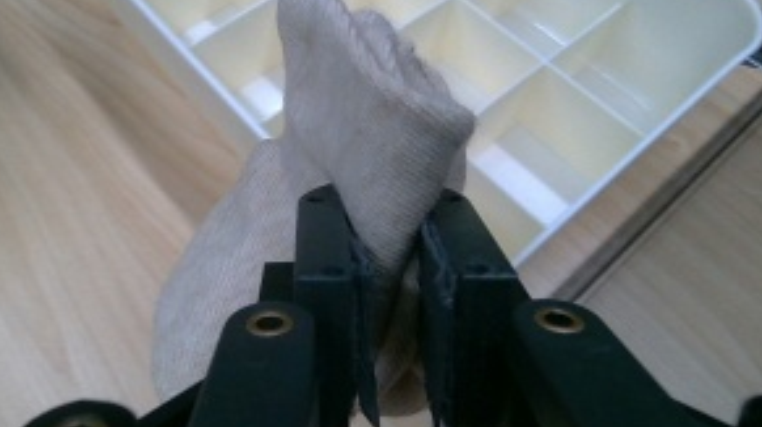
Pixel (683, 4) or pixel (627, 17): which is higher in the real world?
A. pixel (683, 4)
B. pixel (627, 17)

A.

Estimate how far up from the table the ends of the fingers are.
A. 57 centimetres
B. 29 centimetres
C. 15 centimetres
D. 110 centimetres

C.

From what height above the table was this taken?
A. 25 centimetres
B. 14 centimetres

A.

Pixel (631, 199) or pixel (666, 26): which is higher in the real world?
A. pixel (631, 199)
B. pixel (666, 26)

B.

